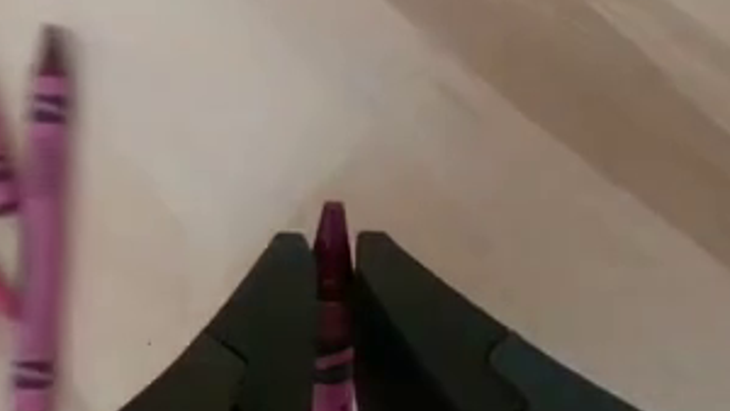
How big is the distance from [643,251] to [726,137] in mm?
26

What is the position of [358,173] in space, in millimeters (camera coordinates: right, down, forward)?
(-2, -7, 165)

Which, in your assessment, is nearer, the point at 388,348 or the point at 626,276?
the point at 388,348

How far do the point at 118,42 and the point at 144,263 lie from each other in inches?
1.99

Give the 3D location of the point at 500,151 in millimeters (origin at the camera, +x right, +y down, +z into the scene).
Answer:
(26, -11, 160)

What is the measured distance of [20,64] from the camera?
0.578ft

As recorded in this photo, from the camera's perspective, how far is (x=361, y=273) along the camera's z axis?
3.72 inches

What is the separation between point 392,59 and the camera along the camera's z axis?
6.38 inches

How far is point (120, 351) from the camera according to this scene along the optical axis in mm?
179

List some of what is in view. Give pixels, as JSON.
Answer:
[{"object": "single maroon wax crayon", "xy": [327, 378]}]

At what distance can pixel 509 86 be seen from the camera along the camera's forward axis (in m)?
0.159

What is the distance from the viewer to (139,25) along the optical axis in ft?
0.559

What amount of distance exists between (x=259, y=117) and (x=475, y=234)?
0.167 feet

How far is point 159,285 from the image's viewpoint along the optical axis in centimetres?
17.5

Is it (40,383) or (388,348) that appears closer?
(388,348)

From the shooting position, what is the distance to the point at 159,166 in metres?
0.173
